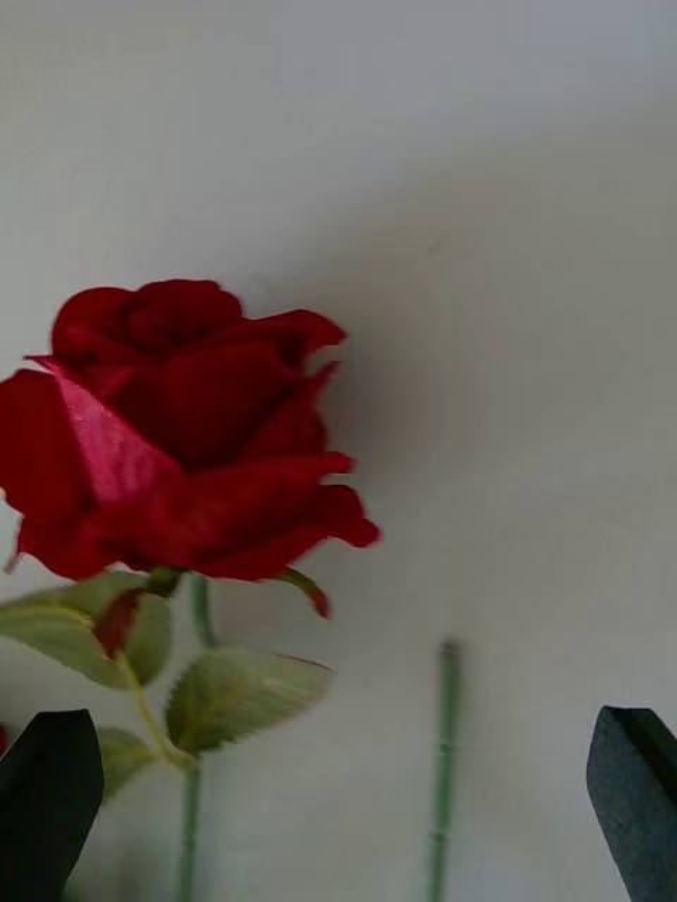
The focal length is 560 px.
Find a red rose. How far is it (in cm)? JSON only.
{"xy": [179, 424], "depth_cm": 11.0}
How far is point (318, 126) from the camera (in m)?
0.150
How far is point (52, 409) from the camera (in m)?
0.112
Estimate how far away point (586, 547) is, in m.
0.164
